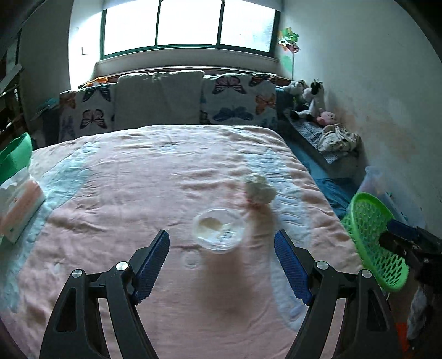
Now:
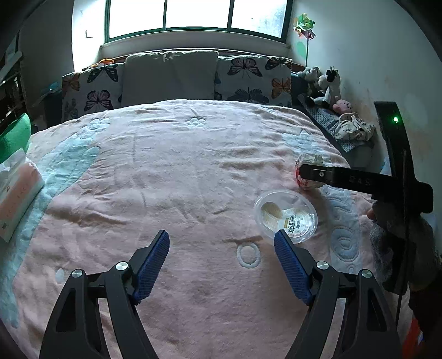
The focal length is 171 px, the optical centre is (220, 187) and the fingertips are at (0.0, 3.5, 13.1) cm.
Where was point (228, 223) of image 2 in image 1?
[179, 233]
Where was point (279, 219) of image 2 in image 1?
[216, 231]
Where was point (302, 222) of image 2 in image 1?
[234, 234]
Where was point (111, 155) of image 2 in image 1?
[99, 177]
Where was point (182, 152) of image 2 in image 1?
[153, 176]
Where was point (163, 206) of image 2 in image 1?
[133, 219]
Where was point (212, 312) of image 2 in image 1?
[158, 298]
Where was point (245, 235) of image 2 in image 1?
[190, 243]
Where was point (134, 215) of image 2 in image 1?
[112, 225]
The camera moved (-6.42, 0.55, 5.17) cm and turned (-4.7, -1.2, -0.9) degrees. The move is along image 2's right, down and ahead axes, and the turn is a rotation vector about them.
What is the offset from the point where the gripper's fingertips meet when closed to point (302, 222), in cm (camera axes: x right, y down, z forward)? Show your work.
Same point in image 1: (234, 234)
Lens distortion: too large to triangulate
Estimated depth: about 16.0 cm
Right of the camera: about 8.5 cm
Down from the camera: about 3.6 cm
From the fingertips = (right, down, depth) - fingertips = (8.5, 3.6, 16.0) - (0.0, 3.5, 13.1) = (8.5, 0.1, 2.9) cm
Is that point where the fingertips would close? no
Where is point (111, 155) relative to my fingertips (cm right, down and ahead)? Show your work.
Same point in image 1: (99, 177)
Lens distortion: too large to triangulate
Estimated depth: about 24.6 cm
Right of the camera: about -18.7 cm
Down from the camera: about -5.6 cm
From the fingertips = (right, down, depth) - fingertips = (-18.7, -5.6, 24.6) - (0.0, 3.5, 13.1) = (-18.7, -9.1, 11.5) cm
Is that point where the fingertips would close? no
